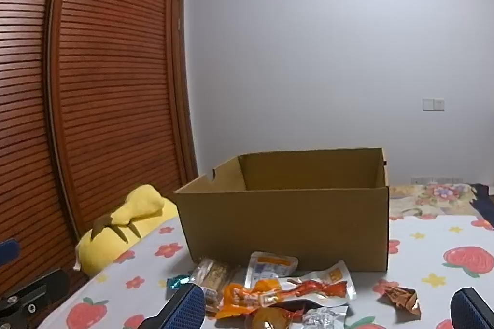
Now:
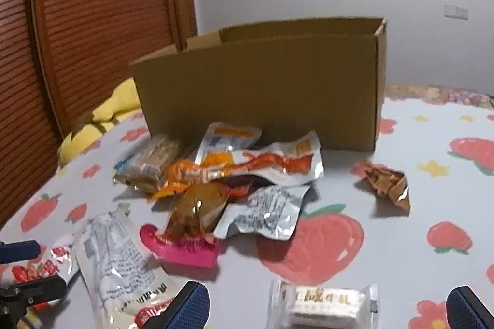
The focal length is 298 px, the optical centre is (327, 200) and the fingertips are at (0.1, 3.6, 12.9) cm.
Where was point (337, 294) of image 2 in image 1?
out of view
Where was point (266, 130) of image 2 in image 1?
[301, 259]
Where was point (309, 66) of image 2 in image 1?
[337, 212]
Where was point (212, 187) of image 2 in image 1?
[276, 311]
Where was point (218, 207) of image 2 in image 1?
[286, 327]
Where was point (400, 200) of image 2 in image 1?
[413, 309]
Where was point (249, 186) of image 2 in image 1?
[303, 309]
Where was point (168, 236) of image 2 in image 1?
out of view
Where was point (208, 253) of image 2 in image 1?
out of view
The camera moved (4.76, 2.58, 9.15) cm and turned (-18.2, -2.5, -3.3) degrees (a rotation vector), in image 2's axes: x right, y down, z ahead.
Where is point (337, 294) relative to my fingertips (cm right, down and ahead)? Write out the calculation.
In image 1: out of view, so can't triangulate
Estimated depth ≈ 16.0 cm
Right of the camera ≈ 0.6 cm
Down from the camera ≈ 5.3 cm
Offset = (right, down, depth) - fingertips = (0.6, 5.3, 16.0) - (0.1, 3.6, 12.9) = (0.5, 1.7, 3.1) cm
Between the fingers? no
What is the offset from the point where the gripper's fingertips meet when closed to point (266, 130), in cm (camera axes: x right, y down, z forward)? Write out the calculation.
In image 1: (301, 259)
Lens distortion: small
Corrected for the turn = (301, 259) rotated by (18.2, 2.5, 3.3) degrees = (314, 162)
Shift in x = 314 - 266 = 48 px
Pixels from centre = 314 - 327 = -13 px
Depth = (focal length · move right - pixels from centre · move ahead) / shift = (298 · 4.76 - (-13) · 9.15) / 48 = (1418.48 - (-118.95)) / 48 = 1537.43 / 48 = 32.0 cm
Right of the camera ≈ -6.9 cm
Down from the camera ≈ -7.8 cm
Offset = (right, down, depth) - fingertips = (-6.9, -7.8, 32.0) - (0.1, 3.6, 12.9) = (-7.0, -11.4, 19.1) cm
Between the fingers? no
